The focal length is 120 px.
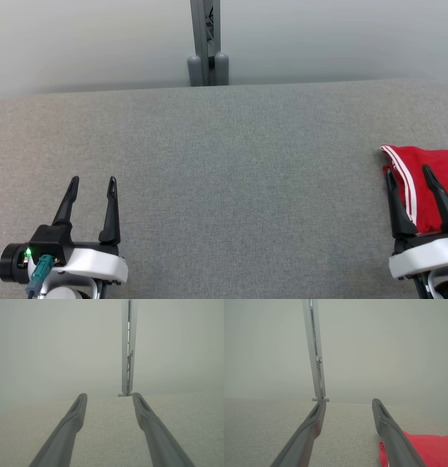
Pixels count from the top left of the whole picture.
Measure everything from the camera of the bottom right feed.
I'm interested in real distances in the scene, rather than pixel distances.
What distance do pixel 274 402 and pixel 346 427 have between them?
33.6cm

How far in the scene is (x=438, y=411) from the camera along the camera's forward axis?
0.633 meters

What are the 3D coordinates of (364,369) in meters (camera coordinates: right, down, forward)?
(0.163, -0.080, 0.663)

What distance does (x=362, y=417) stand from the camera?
0.362m

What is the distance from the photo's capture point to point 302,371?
2.453 feet

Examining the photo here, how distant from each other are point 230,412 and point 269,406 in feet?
0.431

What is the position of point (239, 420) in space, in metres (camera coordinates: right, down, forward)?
(-0.304, 0.119, 0.374)

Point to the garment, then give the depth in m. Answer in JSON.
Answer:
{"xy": [440, 450], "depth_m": 0.180}

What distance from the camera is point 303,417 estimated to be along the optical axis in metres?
0.369

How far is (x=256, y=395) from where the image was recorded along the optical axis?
2.929 feet

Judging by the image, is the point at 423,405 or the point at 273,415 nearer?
the point at 273,415

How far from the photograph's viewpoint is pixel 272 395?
858 millimetres

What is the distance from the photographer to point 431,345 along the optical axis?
0.539 meters

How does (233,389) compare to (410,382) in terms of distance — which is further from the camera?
(233,389)

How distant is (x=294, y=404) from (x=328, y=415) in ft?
0.578

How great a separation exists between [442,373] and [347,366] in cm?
52.6

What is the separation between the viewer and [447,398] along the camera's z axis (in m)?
0.596

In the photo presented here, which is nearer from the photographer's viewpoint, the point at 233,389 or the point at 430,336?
the point at 430,336
